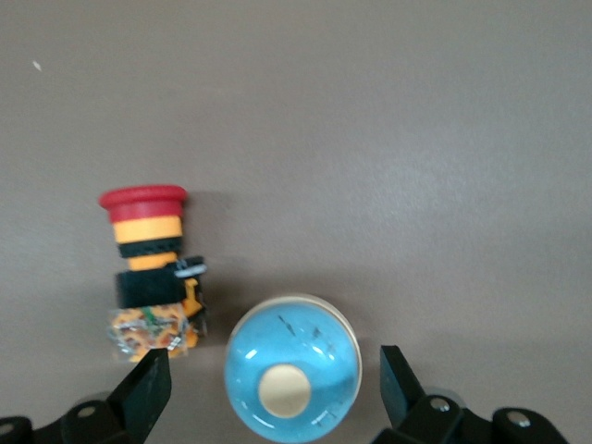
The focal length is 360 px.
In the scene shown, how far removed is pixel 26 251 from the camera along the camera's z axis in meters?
0.191

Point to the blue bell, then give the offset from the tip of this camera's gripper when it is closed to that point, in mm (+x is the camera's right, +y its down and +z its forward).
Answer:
[292,373], offset (9, 1, -20)

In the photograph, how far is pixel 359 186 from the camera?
18.0 cm

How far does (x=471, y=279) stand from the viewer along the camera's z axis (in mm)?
173

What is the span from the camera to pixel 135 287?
0.517 feet

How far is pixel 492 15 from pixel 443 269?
0.132 metres

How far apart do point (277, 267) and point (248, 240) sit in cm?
2.0

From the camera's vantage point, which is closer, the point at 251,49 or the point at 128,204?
the point at 128,204

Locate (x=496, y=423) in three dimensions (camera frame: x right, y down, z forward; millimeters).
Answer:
(54, 54, 96)

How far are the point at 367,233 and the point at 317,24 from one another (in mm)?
113

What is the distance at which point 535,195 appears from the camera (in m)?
0.173

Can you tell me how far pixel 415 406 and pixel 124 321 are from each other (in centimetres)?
12.3

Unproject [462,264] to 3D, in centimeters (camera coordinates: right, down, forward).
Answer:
(8.0, 2.0, 17.4)

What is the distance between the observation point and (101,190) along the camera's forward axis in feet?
0.625

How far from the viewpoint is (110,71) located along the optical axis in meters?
0.195

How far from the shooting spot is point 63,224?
0.191m

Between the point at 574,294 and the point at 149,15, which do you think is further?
the point at 149,15
